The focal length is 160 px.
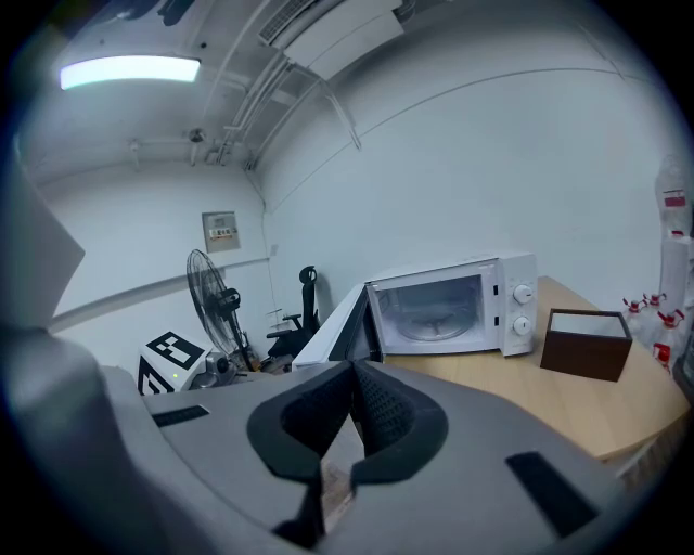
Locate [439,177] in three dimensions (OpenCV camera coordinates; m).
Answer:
(0.640, -0.721, 0.975)

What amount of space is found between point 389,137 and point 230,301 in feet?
5.919

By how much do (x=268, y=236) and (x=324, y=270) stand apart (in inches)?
49.73

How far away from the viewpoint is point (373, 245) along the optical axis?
4.662 ft

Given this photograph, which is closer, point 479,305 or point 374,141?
point 479,305

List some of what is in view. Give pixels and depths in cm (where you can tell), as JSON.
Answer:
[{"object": "oven", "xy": [455, 304], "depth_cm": 60.5}, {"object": "door", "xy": [336, 325]}]

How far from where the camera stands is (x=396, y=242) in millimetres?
1289

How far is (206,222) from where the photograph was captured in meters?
1.776

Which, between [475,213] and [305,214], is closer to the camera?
[475,213]

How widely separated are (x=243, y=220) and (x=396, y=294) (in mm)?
2518

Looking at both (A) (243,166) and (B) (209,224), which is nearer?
(B) (209,224)

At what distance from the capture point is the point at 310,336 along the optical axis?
160.1cm

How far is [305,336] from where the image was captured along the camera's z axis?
62.48 inches

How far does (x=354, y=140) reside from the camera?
4.124ft

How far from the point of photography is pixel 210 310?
0.955 meters

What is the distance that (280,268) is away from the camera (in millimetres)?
2379

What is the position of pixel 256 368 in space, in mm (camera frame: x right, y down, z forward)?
(-1264, 1216, 1904)

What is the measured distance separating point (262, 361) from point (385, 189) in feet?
8.660
